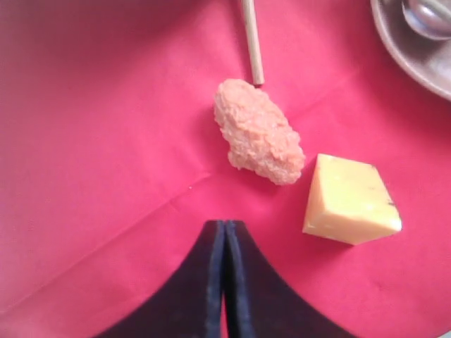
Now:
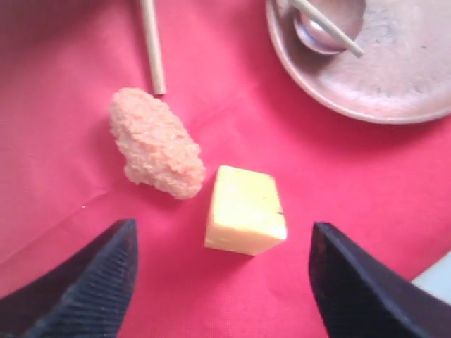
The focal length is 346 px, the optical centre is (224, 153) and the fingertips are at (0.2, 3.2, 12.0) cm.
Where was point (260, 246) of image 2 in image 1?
[366, 236]
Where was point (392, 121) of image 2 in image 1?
out of view
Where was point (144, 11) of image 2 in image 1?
[244, 5]
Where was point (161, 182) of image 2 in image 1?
[262, 168]
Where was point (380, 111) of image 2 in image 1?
out of view
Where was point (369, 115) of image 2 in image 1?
out of view
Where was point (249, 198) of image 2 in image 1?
[356, 188]
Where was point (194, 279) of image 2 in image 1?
[291, 263]
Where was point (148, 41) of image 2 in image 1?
[248, 33]
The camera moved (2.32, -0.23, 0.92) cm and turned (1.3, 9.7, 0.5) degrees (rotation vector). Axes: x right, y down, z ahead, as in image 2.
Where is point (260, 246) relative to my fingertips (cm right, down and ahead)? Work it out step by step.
In image 1: (366, 236)
Lens distortion: small
Without the rotation = (366, 236) rotated by (-1.3, -9.7, -0.5) degrees = (303, 239)
Parallax in x = 303 − 260 = 43 px
Pixels from centre = 303 − 224 = 79 px
Depth = (focal length × move right − pixels from centre × move ahead) ÷ parallax = (346 × 2.32 − 79 × 0.92) ÷ 43 = (802.72 − 72.68) ÷ 43 = 730.04 ÷ 43 = 17.0 cm
Right of the camera = (x − centre x) × depth ÷ focal length = (260 − 224) × 17.0 ÷ 346 = 1.8 cm
Down from the camera = (y − centre y) × depth ÷ focal length = (246 − 153) × 17.0 ÷ 346 = 4.6 cm
Offset = (right, down, depth) − fingertips = (1.8, 4.6, 17.0) − (0.2, 3.2, 12.0) = (1.6, 1.4, 5.0) cm
If I closed now, would that point be between the fingertips? no
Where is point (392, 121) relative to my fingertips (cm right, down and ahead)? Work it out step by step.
In image 1: out of view, so can't triangulate
Depth ≈ 19.3 cm
Right of the camera = (x − centre x) × depth ÷ focal length = (392 − 224) × 19.3 ÷ 346 = 9.4 cm
Down from the camera = (y − centre y) × depth ÷ focal length = (121 − 153) × 19.3 ÷ 346 = -1.8 cm
Offset = (right, down, depth) − fingertips = (9.4, -1.8, 19.3) − (0.2, 3.2, 12.0) = (9.2, -5.0, 7.3) cm
If I closed now, would that point be between the fingertips? no
